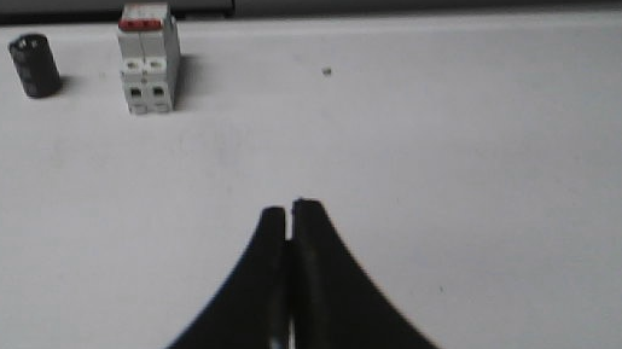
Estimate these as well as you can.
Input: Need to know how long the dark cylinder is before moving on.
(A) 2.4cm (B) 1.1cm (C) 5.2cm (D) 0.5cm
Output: (C) 5.2cm
